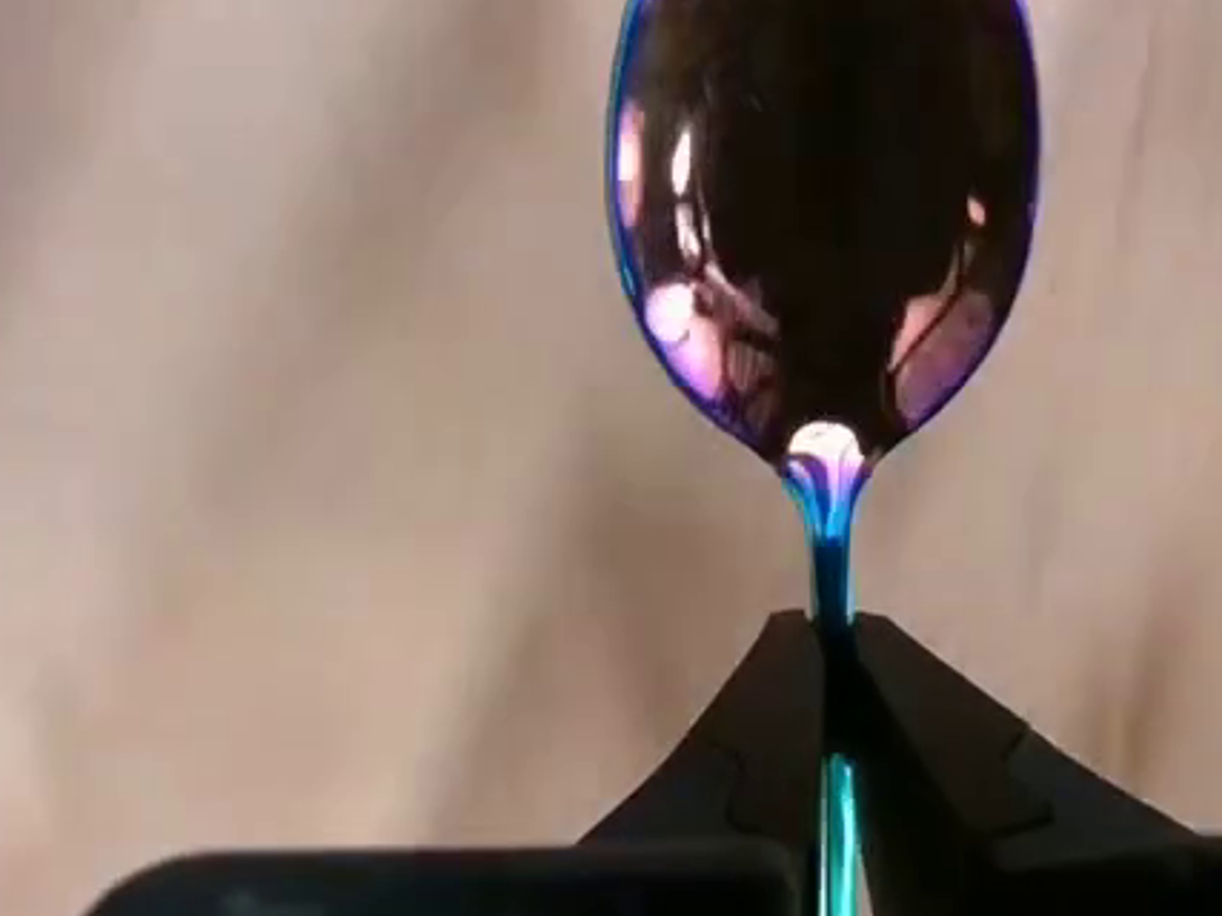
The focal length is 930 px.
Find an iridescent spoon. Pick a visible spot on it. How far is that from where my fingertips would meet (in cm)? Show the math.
Where the fingertips would meet: at (843, 646), depth ~ 10.9 cm
Iridescent spoon: at (819, 218), depth ~ 9.0 cm
Forward = object depth - fingertip depth = 9.0 - 10.9 = -1.9 cm
Right of the fingertips ~ -0.4 cm
Down from the fingertips ~ -4.5 cm
Distance = sqrt(forward**2 + right**2 + down**2) = sqrt((-1.9)**2 + (-0.4)**2 + (-4.5)**2) = 4.9 cm
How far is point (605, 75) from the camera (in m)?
0.129
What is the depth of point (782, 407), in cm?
9.3
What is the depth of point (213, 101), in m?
0.130
